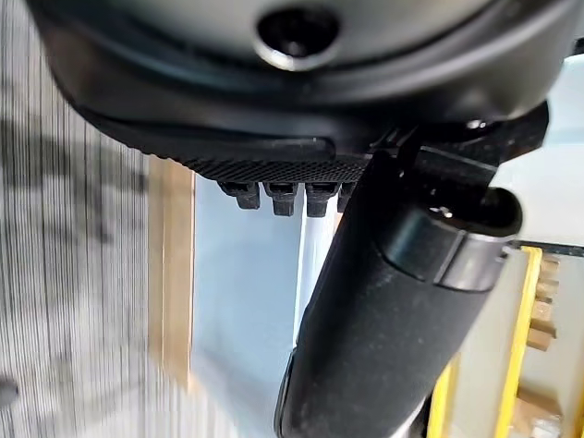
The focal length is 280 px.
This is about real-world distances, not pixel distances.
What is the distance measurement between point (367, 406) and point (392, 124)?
0.253 ft

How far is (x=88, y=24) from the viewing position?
4.4cm

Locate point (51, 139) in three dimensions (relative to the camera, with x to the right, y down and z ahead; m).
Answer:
(-0.391, -0.130, 0.480)

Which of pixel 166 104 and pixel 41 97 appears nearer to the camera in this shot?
pixel 166 104

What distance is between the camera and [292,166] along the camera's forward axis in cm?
9.2

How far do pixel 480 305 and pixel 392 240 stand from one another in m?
0.03

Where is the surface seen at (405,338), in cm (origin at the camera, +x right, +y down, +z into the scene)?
(2.9, 3.0, 6.8)

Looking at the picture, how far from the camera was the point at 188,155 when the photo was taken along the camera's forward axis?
7.3cm

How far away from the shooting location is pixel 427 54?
0.04 metres

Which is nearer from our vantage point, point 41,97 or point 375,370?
point 375,370

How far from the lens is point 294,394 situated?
0.09m

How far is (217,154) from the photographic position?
7.0 centimetres

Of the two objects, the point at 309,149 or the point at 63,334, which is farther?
the point at 63,334

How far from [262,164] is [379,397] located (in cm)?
7.9

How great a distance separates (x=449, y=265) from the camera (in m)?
0.06

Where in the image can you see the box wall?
[242, 274]

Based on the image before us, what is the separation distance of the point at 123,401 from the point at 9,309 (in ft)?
0.95

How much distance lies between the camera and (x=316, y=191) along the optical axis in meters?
0.16
